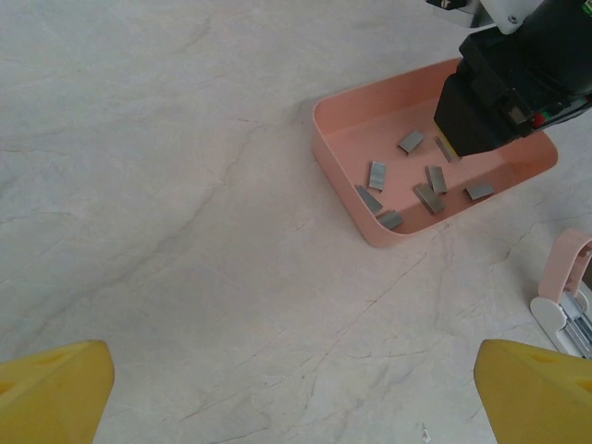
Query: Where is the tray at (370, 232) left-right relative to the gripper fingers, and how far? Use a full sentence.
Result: I need to move sideways to line up with the tray at (370, 232), and the move is 5.9 cm right.
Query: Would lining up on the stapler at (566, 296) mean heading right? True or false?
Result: true
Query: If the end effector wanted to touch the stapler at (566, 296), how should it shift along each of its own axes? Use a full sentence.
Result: In the end effector's own frame, reaching the stapler at (566, 296) takes a move of 20.3 cm right, 9.2 cm down and 14.6 cm forward.
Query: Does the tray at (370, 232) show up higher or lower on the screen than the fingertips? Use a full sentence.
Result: The tray at (370, 232) is higher in the photo.
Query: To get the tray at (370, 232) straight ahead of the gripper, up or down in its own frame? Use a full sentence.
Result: To aim directly at the tray at (370, 232), the end effector must shift, in its own frame, down.
